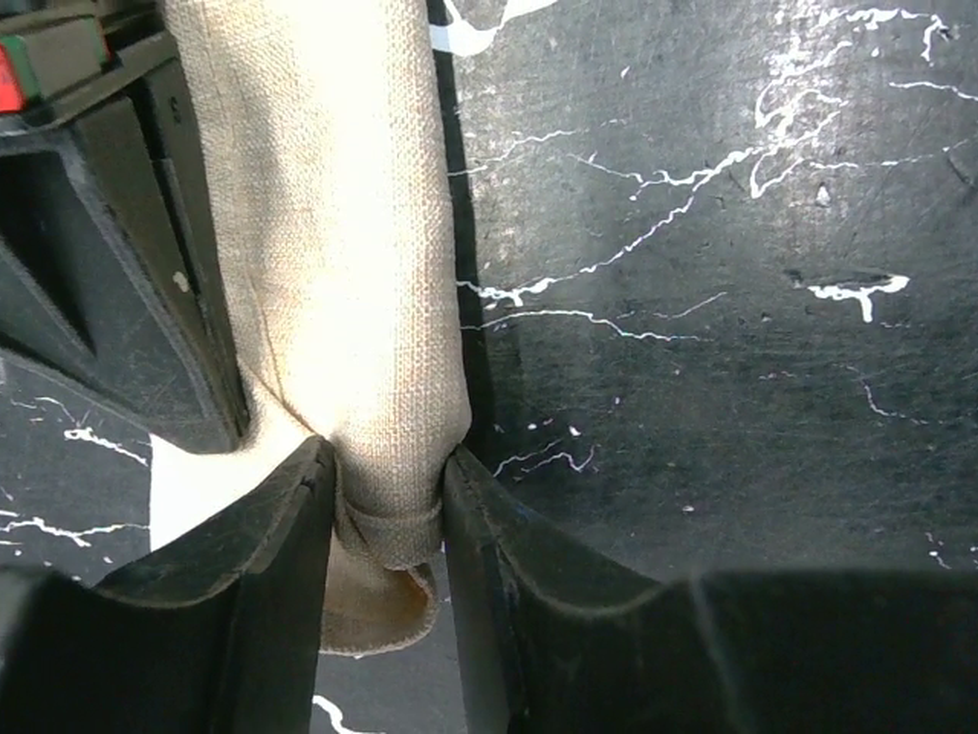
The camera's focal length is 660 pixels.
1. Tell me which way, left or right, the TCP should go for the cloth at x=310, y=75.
Left.
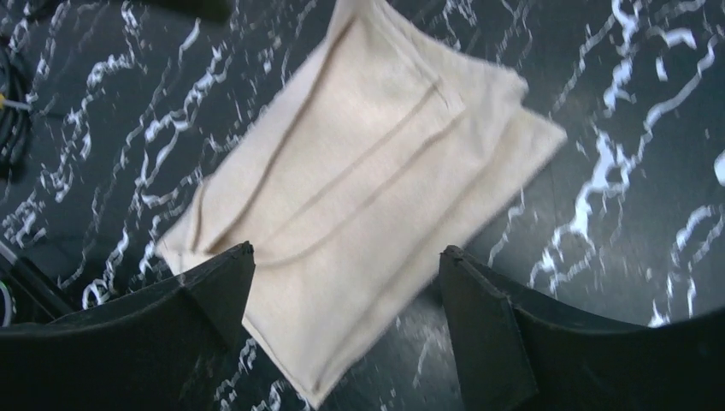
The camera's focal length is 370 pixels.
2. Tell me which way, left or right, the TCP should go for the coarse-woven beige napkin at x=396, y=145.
Right.
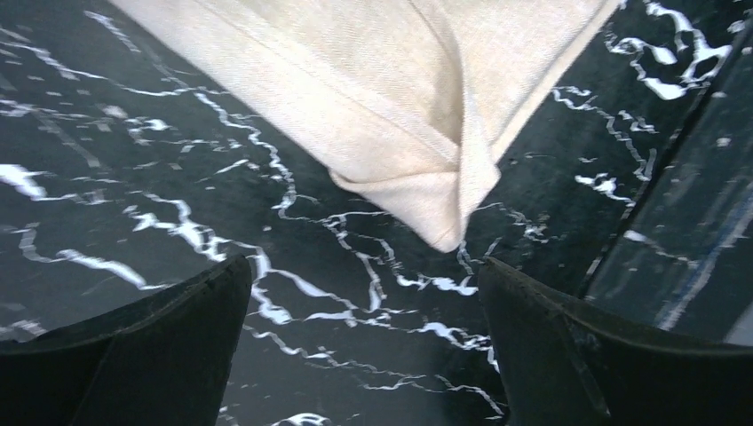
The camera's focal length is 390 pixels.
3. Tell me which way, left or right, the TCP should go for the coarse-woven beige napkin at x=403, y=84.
Right.
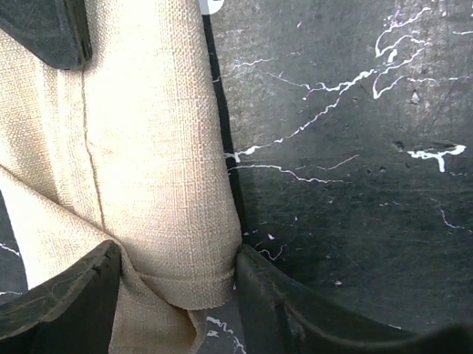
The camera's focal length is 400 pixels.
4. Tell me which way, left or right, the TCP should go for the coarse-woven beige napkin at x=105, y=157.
Left.
